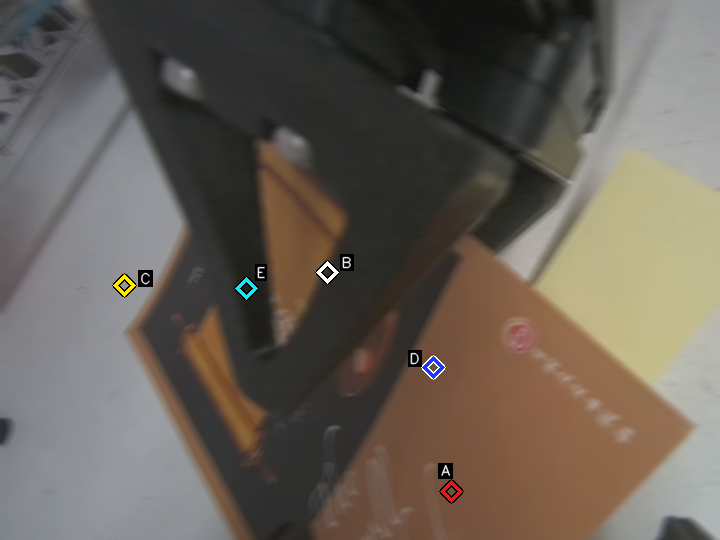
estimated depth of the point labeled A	105 mm.
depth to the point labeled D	116 mm.
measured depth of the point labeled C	259 mm.
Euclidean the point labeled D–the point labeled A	35 mm.
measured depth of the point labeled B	69 mm.
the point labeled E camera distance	87 mm.
